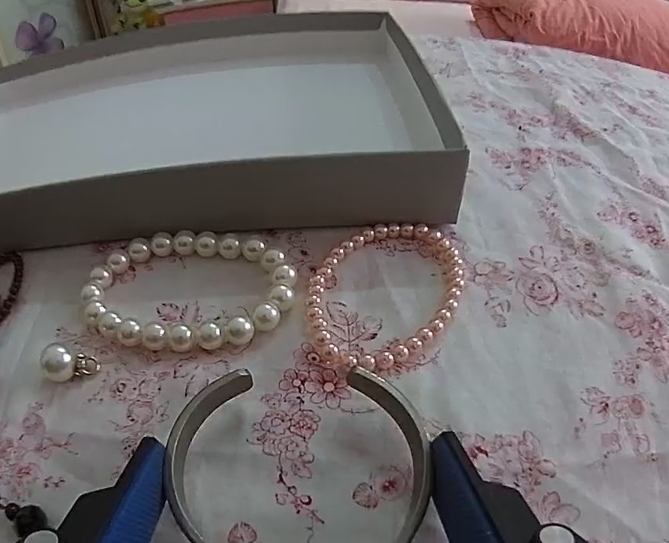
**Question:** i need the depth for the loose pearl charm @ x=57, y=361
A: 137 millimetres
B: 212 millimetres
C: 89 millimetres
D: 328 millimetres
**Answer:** A

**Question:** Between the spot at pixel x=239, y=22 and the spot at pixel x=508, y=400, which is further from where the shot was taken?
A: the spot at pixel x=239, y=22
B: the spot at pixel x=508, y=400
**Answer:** A

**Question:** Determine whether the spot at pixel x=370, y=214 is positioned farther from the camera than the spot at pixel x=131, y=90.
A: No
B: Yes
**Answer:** A

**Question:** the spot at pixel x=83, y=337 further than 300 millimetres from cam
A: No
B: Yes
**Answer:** A

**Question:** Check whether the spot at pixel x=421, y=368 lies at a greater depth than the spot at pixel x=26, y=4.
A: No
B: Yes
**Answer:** A

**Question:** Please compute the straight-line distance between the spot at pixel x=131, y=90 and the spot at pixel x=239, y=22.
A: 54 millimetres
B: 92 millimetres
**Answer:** B

